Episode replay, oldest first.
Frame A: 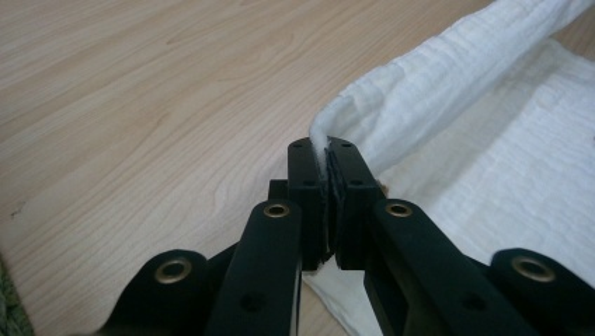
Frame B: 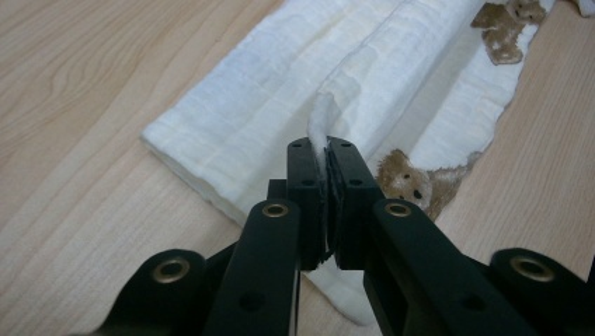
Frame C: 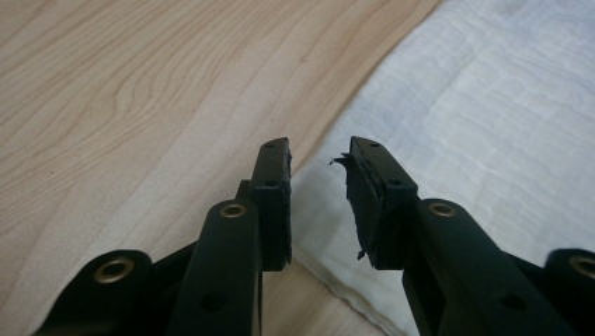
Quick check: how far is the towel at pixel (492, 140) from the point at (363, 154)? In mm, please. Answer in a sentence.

As the crow flies, the towel at pixel (492, 140) to the point at (363, 154) is 97 millimeters.

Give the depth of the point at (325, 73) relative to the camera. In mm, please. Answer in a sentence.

In this image, the depth of the point at (325, 73) is roughly 158 millimeters.

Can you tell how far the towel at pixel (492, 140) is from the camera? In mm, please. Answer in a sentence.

Measured from the camera, the towel at pixel (492, 140) is 152 millimeters away.

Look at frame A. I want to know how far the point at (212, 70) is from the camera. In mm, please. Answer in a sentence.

The point at (212, 70) is at a depth of 232 millimeters.

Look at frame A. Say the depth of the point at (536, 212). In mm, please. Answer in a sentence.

The distance between the lens and the point at (536, 212) is 179 millimeters.

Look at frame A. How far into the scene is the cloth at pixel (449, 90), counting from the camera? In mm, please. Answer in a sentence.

Along the camera's viewing axis, the cloth at pixel (449, 90) is 149 millimeters out.

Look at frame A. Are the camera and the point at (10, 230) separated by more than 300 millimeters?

no

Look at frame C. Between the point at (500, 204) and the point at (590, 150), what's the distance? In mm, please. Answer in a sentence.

From the point at (500, 204) to the point at (590, 150) it is 64 millimeters.

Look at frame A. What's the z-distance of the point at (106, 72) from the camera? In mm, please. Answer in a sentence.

The depth of the point at (106, 72) is 231 millimeters.

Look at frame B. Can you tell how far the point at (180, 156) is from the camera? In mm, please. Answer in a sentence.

Along the camera's viewing axis, the point at (180, 156) is 153 millimeters out.

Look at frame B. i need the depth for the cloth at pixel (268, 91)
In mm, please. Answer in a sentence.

The camera is separated from the cloth at pixel (268, 91) by 174 millimeters.

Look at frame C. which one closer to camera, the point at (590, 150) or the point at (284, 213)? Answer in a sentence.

Of the point at (590, 150) and the point at (284, 213), the lower depth value goes to the point at (284, 213).

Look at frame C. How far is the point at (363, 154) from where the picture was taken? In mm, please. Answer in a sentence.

The z-distance from the camera to the point at (363, 154) is 94 millimeters.

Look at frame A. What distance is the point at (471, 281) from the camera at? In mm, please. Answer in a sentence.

The point at (471, 281) has a depth from the camera of 54 millimeters.

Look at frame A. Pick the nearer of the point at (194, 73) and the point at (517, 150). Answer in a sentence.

Looking at the point at (194, 73) and the point at (517, 150), what sits nearer the lens is the point at (517, 150).

